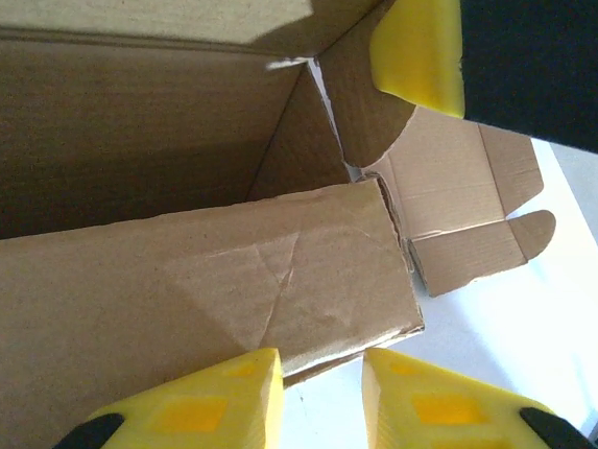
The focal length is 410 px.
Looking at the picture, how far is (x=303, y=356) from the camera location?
96mm

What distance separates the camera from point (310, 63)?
0.13 m

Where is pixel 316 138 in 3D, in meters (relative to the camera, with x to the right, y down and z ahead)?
(0.006, -0.029, 0.138)

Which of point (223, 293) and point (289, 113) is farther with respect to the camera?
point (289, 113)

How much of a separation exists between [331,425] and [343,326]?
19.2 cm

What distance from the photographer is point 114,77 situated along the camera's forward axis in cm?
10.2

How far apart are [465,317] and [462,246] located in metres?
0.06

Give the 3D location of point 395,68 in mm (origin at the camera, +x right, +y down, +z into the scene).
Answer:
(25, -40, 103)

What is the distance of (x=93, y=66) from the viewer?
0.10 meters

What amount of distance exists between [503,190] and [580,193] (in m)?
0.22

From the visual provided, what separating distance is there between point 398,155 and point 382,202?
24.8 cm

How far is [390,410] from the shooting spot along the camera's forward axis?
6.5 cm

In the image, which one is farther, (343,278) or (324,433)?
(324,433)

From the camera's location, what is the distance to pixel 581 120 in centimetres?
7.3

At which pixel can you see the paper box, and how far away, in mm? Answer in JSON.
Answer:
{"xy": [240, 290], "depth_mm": 94}

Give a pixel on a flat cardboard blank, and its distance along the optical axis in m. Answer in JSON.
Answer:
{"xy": [469, 190], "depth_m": 0.391}

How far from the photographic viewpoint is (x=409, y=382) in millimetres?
73

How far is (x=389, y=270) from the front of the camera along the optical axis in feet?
0.37

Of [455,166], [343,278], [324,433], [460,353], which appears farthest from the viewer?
[455,166]
